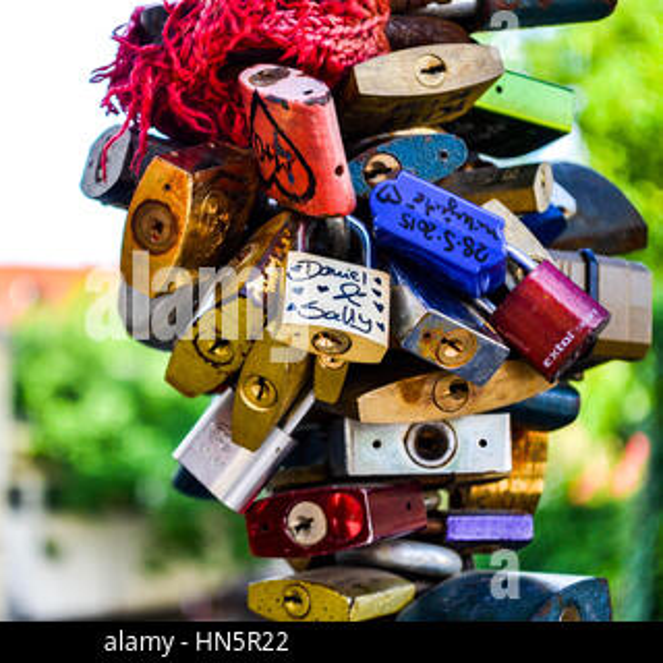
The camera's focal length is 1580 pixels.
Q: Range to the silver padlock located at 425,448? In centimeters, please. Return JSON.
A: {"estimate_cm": 38.5}
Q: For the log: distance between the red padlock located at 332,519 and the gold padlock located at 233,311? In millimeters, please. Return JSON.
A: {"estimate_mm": 59}
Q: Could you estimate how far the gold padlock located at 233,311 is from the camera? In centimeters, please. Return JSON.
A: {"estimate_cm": 35.6}
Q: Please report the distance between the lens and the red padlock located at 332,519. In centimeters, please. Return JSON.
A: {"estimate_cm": 37.7}
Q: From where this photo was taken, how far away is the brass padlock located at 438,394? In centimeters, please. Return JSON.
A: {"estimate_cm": 37.0}
